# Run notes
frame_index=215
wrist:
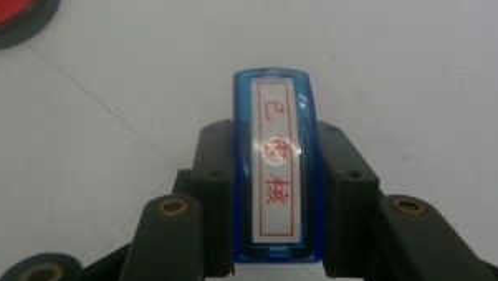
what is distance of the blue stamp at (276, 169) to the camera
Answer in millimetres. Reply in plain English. The estimated depth of the blue stamp at (276, 169) from the camera is 85 mm.
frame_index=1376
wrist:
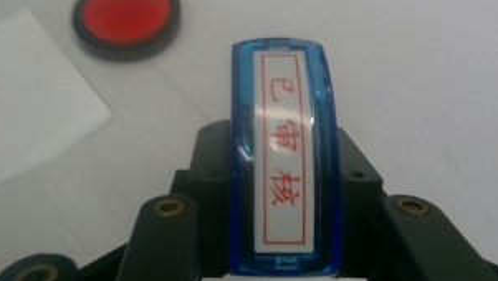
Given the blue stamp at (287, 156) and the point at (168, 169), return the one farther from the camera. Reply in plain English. In this photo, of the blue stamp at (287, 156) and the point at (168, 169), the more distant one is the point at (168, 169).
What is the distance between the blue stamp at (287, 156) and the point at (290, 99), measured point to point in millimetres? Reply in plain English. The distance separating the blue stamp at (287, 156) and the point at (290, 99) is roughly 13 mm.
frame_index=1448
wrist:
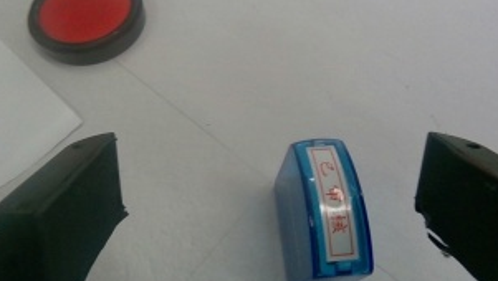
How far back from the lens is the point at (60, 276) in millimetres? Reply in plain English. Along the camera's viewing axis, the point at (60, 276) is 67 mm out.
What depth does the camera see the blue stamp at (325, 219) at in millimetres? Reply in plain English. The blue stamp at (325, 219) lies at roughly 117 mm from the camera.
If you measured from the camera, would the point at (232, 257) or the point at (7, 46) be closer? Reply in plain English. From the camera's viewpoint, the closer of the point at (232, 257) and the point at (7, 46) is the point at (232, 257).
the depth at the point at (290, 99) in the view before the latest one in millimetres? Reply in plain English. Measured from the camera, the point at (290, 99) in the view before the latest one is 82 mm away.
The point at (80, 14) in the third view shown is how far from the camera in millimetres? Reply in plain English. Judging by eye, the point at (80, 14) in the third view shown is 210 mm from the camera.
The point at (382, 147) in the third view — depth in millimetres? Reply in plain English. Seen from the camera, the point at (382, 147) in the third view lies at a depth of 189 mm.
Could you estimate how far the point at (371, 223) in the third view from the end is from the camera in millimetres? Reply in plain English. The point at (371, 223) in the third view from the end appears at a camera distance of 74 mm.
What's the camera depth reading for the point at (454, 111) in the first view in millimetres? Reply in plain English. From the lens, the point at (454, 111) in the first view is about 181 mm away.
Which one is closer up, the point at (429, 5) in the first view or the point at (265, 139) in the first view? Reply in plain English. Out of the point at (429, 5) in the first view and the point at (265, 139) in the first view, closest to the camera is the point at (265, 139) in the first view.
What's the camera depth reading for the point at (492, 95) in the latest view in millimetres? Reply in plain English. Seen from the camera, the point at (492, 95) in the latest view lies at a depth of 204 mm.
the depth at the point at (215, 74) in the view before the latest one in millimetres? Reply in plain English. Seen from the camera, the point at (215, 74) in the view before the latest one lies at a depth of 221 mm.
